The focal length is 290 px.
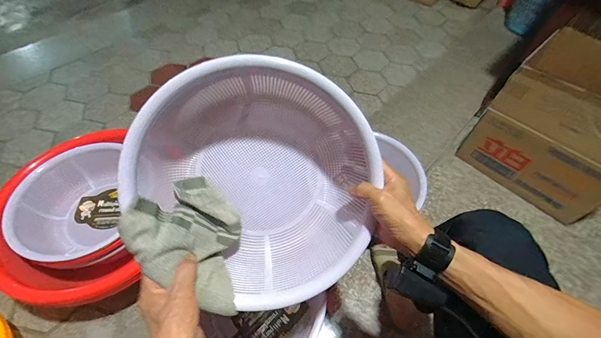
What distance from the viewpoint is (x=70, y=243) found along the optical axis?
2.597 ft

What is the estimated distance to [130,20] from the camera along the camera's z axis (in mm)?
1609

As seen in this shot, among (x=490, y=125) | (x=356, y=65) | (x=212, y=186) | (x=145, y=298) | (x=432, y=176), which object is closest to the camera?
(x=145, y=298)

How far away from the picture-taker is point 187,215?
0.437 m

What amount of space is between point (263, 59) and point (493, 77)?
4.206ft

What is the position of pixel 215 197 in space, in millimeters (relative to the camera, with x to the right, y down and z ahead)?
(-131, 44, 451)

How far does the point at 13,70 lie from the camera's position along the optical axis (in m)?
1.349

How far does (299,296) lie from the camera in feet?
1.401

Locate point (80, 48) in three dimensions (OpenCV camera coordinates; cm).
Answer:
(-107.4, -58.8, 142.7)

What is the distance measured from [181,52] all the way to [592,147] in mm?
1593

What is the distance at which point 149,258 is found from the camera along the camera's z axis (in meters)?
0.387

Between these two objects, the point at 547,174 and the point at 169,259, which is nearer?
the point at 169,259

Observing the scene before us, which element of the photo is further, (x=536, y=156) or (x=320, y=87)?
(x=536, y=156)

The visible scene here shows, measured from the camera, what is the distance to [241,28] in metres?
1.546

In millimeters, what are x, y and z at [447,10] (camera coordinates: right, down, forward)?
(866, -935, 1722)

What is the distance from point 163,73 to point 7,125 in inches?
24.19

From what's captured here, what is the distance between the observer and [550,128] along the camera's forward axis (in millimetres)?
820

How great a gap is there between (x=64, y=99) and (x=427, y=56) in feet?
5.418

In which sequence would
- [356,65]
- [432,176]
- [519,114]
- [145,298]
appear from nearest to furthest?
[145,298]
[519,114]
[432,176]
[356,65]

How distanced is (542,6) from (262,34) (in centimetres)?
140.5

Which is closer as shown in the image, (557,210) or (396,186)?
(396,186)

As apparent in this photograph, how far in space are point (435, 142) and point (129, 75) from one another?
1.356 m

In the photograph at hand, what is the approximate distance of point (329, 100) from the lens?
0.396 metres
